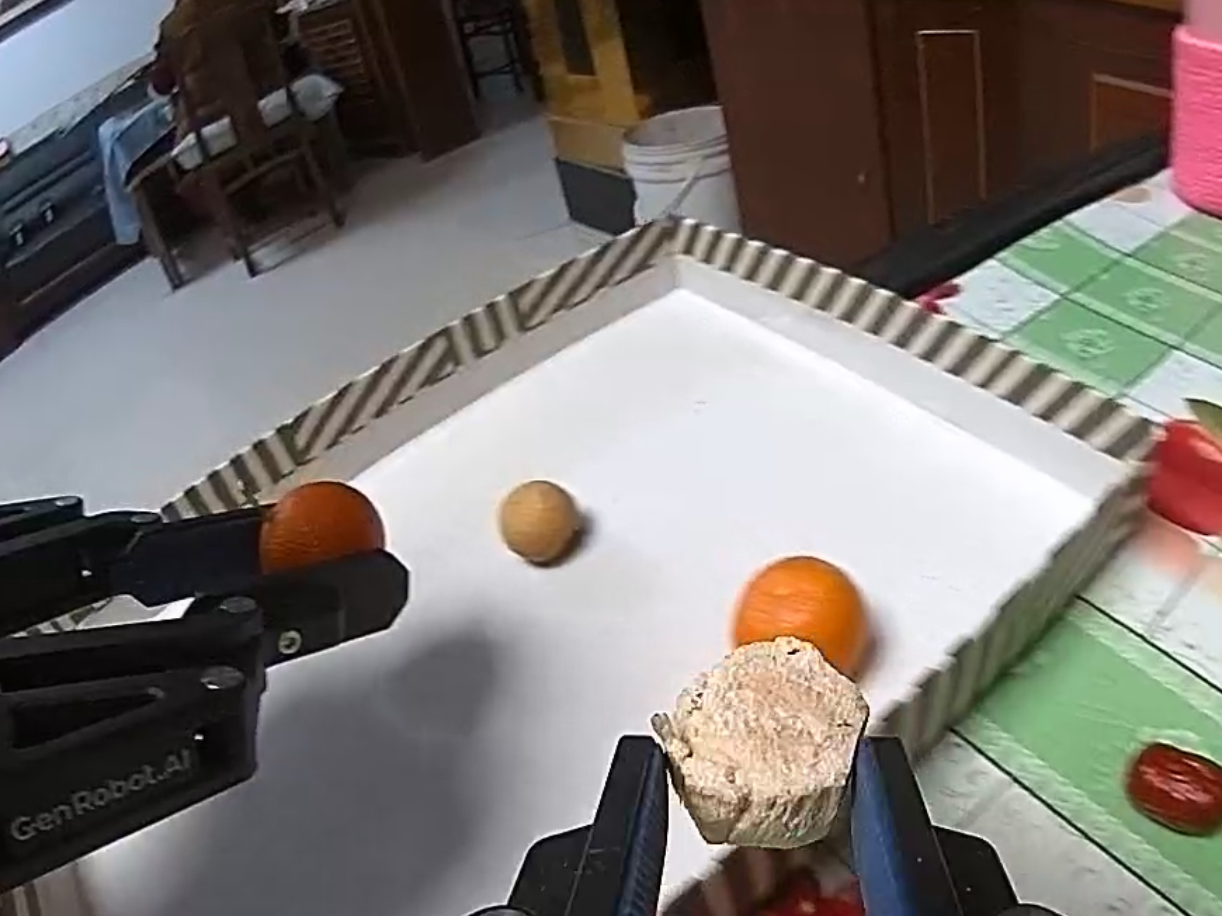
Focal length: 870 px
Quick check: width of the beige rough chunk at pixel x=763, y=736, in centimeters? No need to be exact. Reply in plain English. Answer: A grasp on the beige rough chunk at pixel x=763, y=736 requires a jaw opening of about 3 centimeters.
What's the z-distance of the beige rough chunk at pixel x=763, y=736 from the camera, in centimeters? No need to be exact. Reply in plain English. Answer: The beige rough chunk at pixel x=763, y=736 appears at a camera distance of 12 centimeters.
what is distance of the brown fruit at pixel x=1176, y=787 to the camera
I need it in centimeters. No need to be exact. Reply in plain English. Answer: The range from the camera to the brown fruit at pixel x=1176, y=787 is 18 centimeters.
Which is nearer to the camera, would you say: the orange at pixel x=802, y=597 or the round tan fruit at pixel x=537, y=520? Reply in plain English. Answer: Depth-wise, of the orange at pixel x=802, y=597 and the round tan fruit at pixel x=537, y=520, the nearer is the orange.
